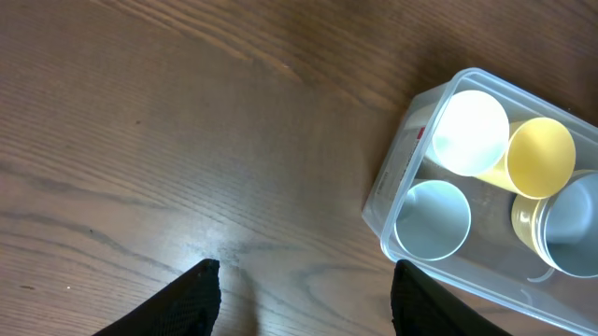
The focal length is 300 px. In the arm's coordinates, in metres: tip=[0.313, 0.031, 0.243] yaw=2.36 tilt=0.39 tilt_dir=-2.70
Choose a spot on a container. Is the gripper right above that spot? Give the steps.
Container: at (495, 269)
Where the gripper would land: (269, 178)
Gap right in the image: about 0.296 m
Gap up in the image: about -0.122 m
Image right, in the arm's axes = (cos(yaw), sin(yaw)) = (cos(2.36), sin(2.36)) = (-0.710, 0.704)
Image up, in the arm's axes = (-sin(yaw), cos(yaw)) = (-0.704, -0.710)
Move = gap right * image right + gap up * image up = 0.296 * (-0.710, 0.704) + (-0.122) * (-0.704, -0.710) = (-0.124, 0.295) m
New position = tip + move = (0.313, 0.031) + (-0.124, 0.295) = (0.189, 0.326) m
Distance to move = sqrt((-0.124)^2 + 0.295^2) = 0.320 m
Lined up (within 0.02 m)? 0.320 >= 0.02, so no
